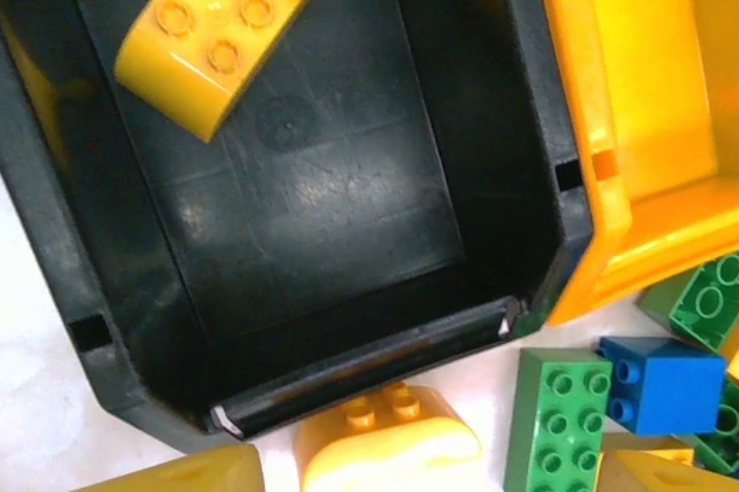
(1) If the yellow lego at column 212, row 22 were turned to face away from the blue brick at column 668, row 381, which way would it face in the image, left or right?
Solution: left
(2) If the camera image were accidentally flipped horizontally twice, which side of the gripper would the blue brick at column 668, row 381 be on, left or right?
Solution: right
(3) In the camera image, which way does the gripper travel when it goes straight from the green lego at column 564, row 384 over to the yellow lego at column 212, row 22: left or right?
Solution: left
